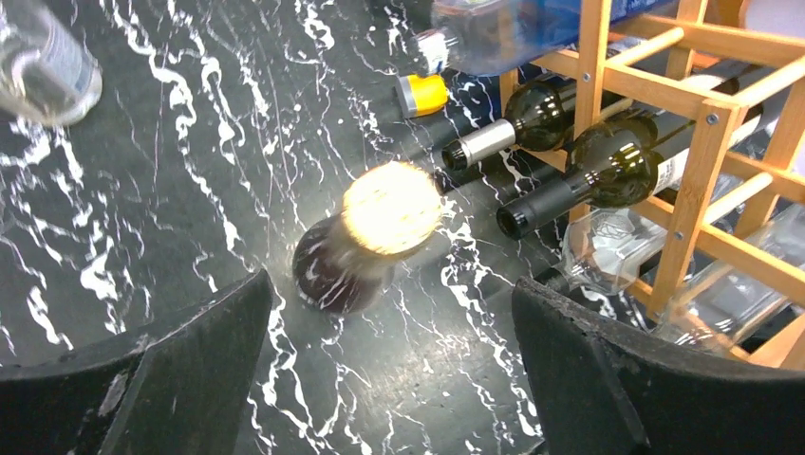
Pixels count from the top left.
> Which appears later when sweeping across the photo from right to left, the blue-labelled bottle at pixel x=490, y=35 or the amber wine bottle at pixel x=627, y=156?
the blue-labelled bottle
> If the hand sits mid-frame, which side of it, right or left, has more room to spare because of the wine rack at pixel x=680, y=33?
left
> After a 90-degree counterclockwise rotation of the image, is the blue-labelled bottle at pixel x=490, y=35 positioned below or above the amber wine bottle at pixel x=627, y=156?
below
> If a radar at the camera scanned the scene, which of the cap at pixel x=421, y=92 or the blue-labelled bottle at pixel x=490, y=35 would give the shorter echo delay?
the blue-labelled bottle
